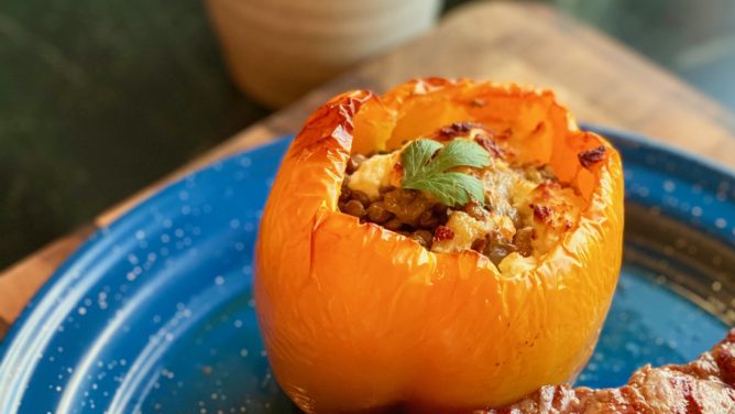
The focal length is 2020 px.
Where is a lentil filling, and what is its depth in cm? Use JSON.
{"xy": [471, 224], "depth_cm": 55.3}
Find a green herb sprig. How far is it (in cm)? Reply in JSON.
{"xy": [440, 171], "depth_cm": 55.4}
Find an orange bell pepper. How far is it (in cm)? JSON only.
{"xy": [420, 297], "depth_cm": 53.8}
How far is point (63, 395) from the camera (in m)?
0.582
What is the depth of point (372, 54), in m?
0.759
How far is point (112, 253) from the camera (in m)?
0.621
